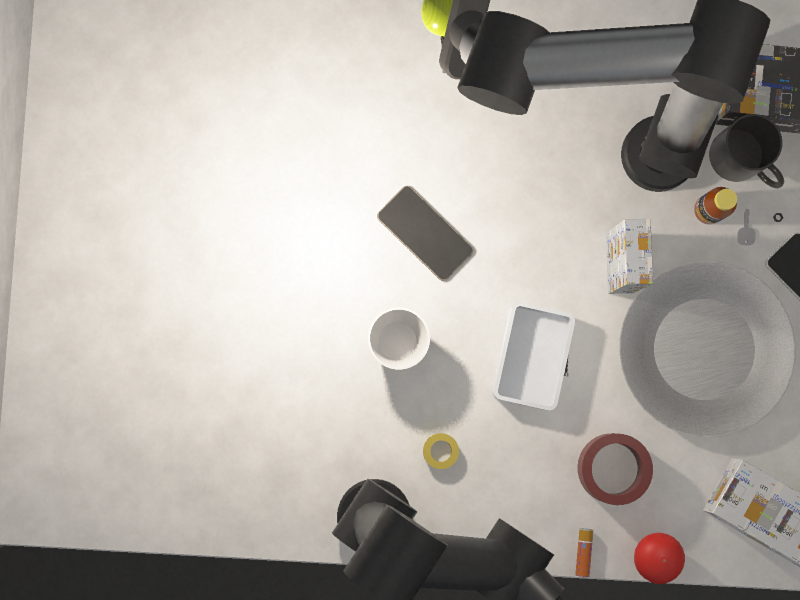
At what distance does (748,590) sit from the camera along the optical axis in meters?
3.029

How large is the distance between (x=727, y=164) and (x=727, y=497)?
489mm

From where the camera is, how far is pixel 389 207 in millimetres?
2266

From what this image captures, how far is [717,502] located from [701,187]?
477mm

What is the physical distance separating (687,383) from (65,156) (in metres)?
0.999

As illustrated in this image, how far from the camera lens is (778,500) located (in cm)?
218.8

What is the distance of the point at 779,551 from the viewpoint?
2.182 metres

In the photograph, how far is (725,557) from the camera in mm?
2245

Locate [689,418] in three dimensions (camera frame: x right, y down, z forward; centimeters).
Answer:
(43.3, 17.7, 224.5)

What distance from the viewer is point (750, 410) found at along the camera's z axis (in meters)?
2.246

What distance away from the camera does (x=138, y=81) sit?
89.79 inches

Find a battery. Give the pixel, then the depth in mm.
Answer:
(584, 552), 2220 mm

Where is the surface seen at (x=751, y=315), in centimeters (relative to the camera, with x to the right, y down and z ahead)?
(53.1, 2.3, 226.7)

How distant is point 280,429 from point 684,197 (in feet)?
2.316

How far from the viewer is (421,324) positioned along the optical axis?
2.187 m
